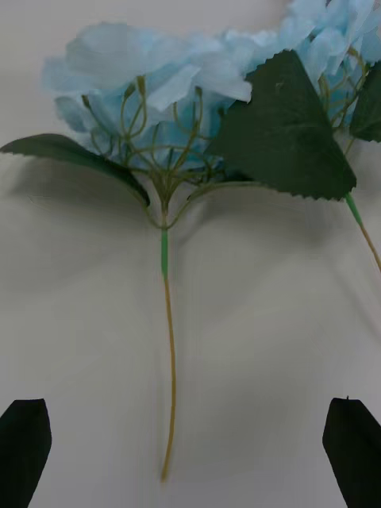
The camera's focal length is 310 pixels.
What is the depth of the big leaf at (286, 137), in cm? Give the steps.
Actual size: about 6.4 cm
Edges: (228, 164), (327, 118)
Size in pixels = sqrt((327 - 228)^2 + (164 - 118)^2) = 109 px
Distance = focal length * actual size / size in pixels = 310 * 6.4 / 109 = 18.2 cm
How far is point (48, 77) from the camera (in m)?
0.15
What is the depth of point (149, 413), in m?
0.21
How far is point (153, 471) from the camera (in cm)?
21.0
